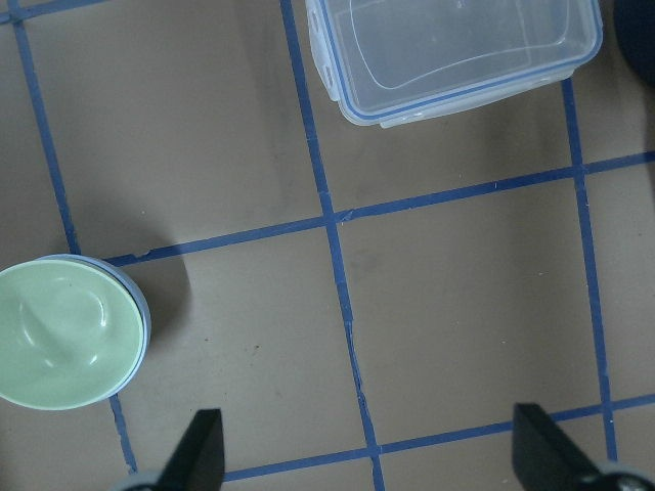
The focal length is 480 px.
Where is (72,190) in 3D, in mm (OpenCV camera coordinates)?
(-246, -52, 453)

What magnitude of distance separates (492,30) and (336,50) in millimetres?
120

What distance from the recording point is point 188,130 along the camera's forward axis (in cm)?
44.5

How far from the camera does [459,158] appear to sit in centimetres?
44.6

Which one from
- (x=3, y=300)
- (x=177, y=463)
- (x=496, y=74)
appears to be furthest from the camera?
(x=3, y=300)

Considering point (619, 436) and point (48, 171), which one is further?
point (619, 436)

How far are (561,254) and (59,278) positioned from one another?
18.41 inches

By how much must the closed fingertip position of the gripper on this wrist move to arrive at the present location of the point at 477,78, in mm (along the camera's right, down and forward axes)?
(101, -186, 203)

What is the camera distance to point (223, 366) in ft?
1.563

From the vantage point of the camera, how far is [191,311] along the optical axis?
46.9 centimetres

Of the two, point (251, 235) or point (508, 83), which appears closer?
point (508, 83)

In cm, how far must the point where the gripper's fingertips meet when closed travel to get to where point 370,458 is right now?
36.8

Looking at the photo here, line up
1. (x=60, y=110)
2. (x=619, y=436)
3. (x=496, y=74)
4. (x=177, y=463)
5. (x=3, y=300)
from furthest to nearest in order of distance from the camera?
(x=619, y=436)
(x=60, y=110)
(x=3, y=300)
(x=496, y=74)
(x=177, y=463)

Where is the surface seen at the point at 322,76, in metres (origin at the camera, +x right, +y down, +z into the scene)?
(-0.005, -0.135, 0.379)

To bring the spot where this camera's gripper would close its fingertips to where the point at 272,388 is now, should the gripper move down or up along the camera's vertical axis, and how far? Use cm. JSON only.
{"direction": "down", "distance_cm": 8.6}

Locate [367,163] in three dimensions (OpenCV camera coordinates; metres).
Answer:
(0.036, -0.078, 0.448)

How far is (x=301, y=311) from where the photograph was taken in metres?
0.468

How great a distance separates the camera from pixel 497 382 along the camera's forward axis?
0.477 meters

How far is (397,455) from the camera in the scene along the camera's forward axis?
1.603 ft

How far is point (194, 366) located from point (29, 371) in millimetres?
143

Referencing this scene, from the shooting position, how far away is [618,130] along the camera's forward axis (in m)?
0.443

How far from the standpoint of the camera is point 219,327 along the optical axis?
47.1 cm

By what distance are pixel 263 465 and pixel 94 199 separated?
31.5 centimetres

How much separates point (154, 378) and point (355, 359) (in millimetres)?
204

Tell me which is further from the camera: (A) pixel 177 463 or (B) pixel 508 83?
(B) pixel 508 83

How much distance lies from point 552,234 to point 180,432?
41.8cm

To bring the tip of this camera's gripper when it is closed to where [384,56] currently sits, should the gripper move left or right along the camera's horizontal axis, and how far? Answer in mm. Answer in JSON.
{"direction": "right", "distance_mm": 30}
